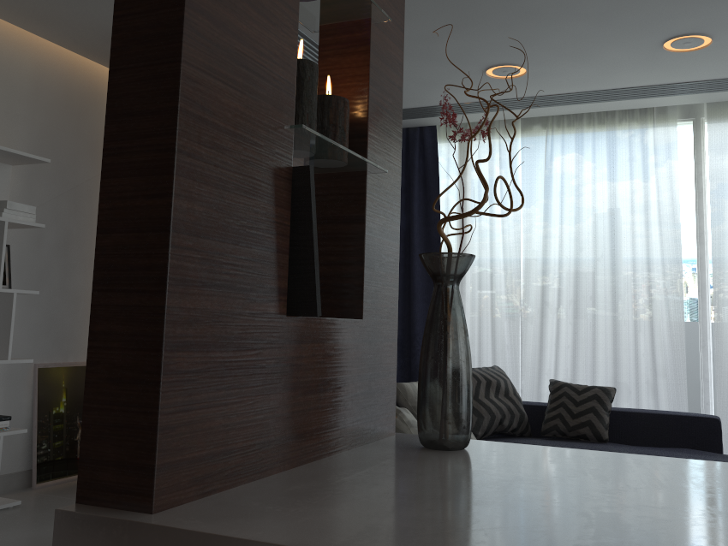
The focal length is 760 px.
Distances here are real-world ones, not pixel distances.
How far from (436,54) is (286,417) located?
3.60 meters

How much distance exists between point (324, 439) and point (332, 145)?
1.52ft

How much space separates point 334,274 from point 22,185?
11.5 feet

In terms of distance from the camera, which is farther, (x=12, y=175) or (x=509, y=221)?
(x=509, y=221)

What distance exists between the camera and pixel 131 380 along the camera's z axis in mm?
855

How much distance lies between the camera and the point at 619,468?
3.93 ft

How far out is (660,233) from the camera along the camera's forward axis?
17.3ft

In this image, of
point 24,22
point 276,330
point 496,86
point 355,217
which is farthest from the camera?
point 496,86

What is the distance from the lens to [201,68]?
901 mm

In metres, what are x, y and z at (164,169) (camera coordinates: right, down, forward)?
(-0.23, -0.12, 0.86)

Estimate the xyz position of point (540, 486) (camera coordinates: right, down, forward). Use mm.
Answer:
(238, 287, 1042)

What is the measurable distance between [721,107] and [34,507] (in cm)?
489

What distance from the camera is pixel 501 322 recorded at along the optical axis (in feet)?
18.7

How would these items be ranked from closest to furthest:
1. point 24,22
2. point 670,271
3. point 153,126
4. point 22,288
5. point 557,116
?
point 153,126 < point 24,22 < point 22,288 < point 670,271 < point 557,116

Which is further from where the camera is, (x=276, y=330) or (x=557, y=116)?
(x=557, y=116)

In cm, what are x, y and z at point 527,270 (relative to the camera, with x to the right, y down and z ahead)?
(121, -2, 563)

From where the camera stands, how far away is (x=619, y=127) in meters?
5.47

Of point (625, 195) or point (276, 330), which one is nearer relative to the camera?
point (276, 330)

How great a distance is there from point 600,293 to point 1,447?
12.9ft

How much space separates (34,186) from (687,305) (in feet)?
14.2

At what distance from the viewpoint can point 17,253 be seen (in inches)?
168

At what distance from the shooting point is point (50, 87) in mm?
4466

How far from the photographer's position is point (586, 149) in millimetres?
5546
